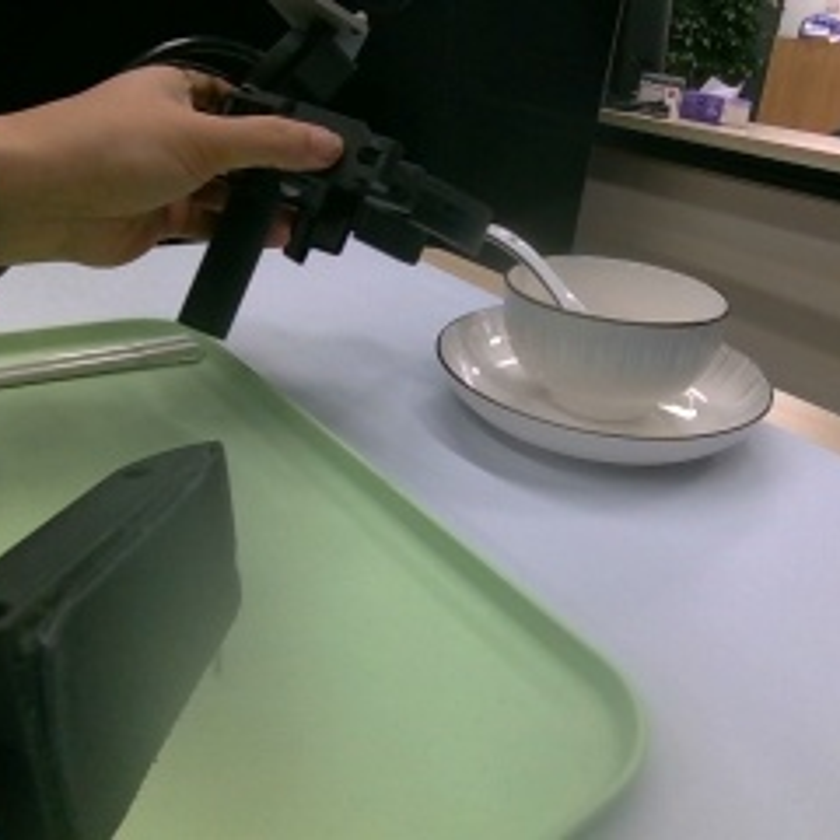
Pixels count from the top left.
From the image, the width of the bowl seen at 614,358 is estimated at 102 mm.
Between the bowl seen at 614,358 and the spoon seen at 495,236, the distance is 102 mm.
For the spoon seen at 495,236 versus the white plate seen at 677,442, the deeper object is the spoon.
